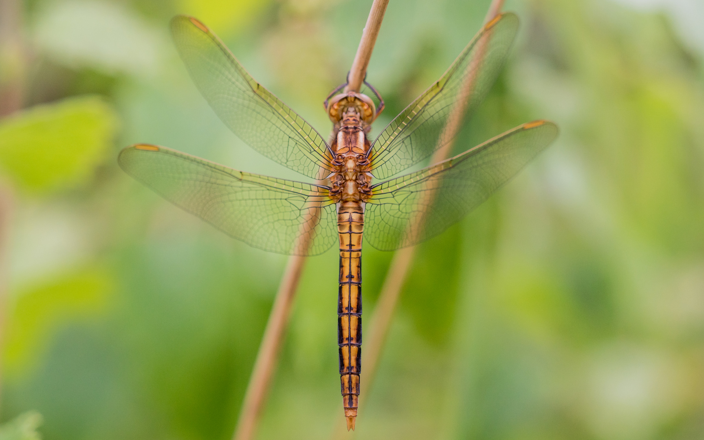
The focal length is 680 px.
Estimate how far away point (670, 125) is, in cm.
11.8
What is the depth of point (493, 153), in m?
0.08
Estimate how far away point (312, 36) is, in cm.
10.8
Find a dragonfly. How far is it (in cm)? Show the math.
Position in the image: (340, 168)
Edges: (125, 171), (555, 136)
Apparent span = sqrt((555 - 125)^2 + (171 - 136)^2) = 431 px
True span: about 5.4 cm
Distance = focal length * true span / apparent span = 680 * 5.4 / 431 = 8.5 cm
